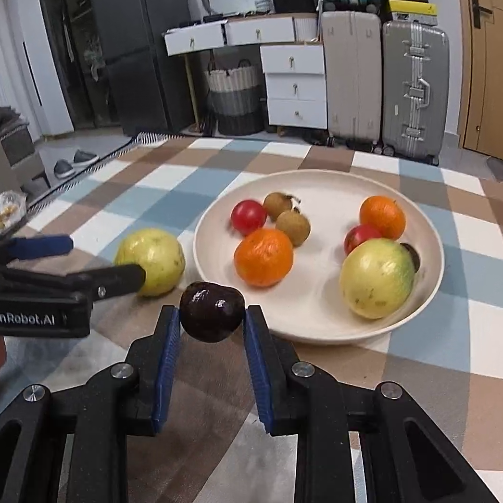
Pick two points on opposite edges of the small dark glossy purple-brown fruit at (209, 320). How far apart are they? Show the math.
True size ≈ 2.6 cm
Edges: (204, 342), (218, 284)
Size in pixels = √((218 − 204)² + (342 − 284)²) = 60 px
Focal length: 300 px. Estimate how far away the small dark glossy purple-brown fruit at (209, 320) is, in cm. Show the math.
Distance from the camera = focal length × true size ÷ size in pixels = 300 × 2.6 ÷ 60 = 13.0 cm
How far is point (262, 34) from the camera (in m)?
1.264
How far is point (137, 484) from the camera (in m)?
0.114
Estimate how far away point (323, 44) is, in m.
1.146
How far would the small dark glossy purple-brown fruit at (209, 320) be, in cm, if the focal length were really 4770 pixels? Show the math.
Distance from the camera = focal length × true size ÷ size in pixels = 4770 × 2.6 ÷ 60 = 206.7 cm
